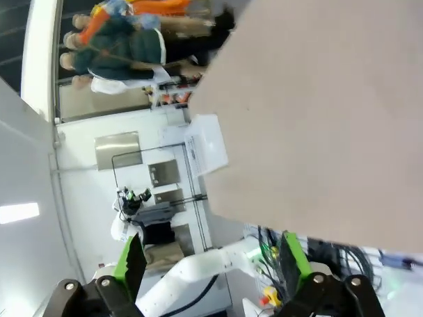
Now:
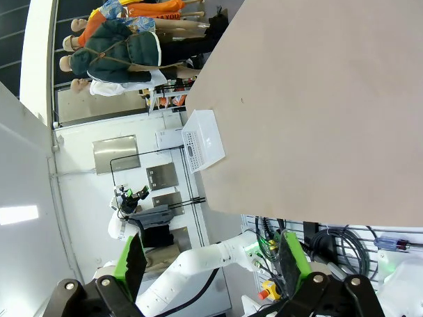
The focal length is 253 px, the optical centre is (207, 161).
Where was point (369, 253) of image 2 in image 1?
[373, 268]
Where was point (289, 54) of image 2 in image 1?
[299, 63]
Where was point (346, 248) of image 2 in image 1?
[349, 261]
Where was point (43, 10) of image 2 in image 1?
[45, 5]
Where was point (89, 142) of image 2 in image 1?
[91, 137]
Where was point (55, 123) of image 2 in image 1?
[56, 119]
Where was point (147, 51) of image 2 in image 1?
[150, 49]
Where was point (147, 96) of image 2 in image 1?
[150, 92]
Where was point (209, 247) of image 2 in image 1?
[211, 254]
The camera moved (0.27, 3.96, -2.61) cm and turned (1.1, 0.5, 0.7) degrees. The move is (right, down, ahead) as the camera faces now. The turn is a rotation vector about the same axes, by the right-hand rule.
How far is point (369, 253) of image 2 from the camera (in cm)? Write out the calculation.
Same point in image 1: (373, 268)
Lens distortion: too large to triangulate
Depth by eye ~ 53.5 cm
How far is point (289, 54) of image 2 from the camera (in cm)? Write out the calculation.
Same point in image 1: (299, 63)
Lens distortion: too large to triangulate
Depth by eye ~ 50.0 cm
